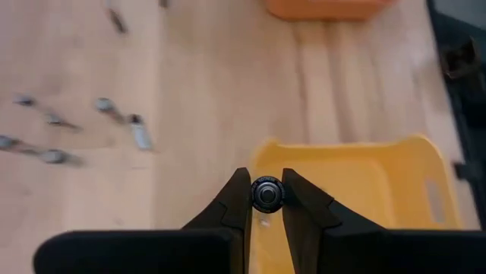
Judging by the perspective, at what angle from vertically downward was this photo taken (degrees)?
Approximately 16°.

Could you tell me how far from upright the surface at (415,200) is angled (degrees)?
Approximately 13°.

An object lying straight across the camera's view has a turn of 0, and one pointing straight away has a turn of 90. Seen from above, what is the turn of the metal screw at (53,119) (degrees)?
Approximately 28°.

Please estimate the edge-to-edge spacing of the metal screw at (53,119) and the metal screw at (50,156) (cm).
Approximately 2.7 cm.

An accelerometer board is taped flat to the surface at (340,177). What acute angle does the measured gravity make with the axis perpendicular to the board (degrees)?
Approximately 0°.

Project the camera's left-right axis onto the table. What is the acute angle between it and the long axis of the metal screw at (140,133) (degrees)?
Approximately 66°.

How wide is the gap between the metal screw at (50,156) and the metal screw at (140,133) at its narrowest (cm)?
Approximately 6.3 cm.

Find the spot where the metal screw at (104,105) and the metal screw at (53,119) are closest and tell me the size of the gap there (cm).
Approximately 3.5 cm.

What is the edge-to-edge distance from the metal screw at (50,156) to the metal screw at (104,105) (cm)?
Approximately 5.1 cm.

